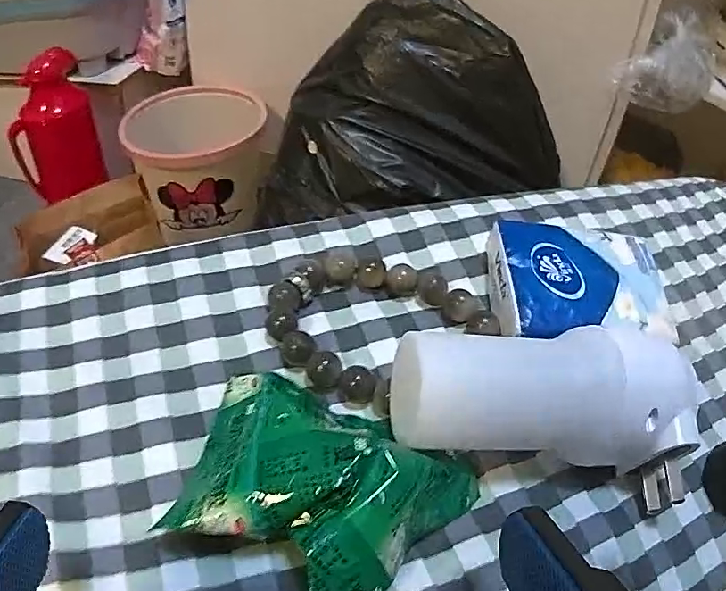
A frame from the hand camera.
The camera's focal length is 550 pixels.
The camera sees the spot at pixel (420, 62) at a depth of 64 centimeters.
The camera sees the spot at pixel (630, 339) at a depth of 15 centimeters.
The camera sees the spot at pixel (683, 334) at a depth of 21 centimeters.
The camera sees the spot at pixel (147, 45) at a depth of 83 centimeters.
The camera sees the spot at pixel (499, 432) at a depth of 14 centimeters.
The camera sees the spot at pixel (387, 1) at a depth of 64 centimeters.
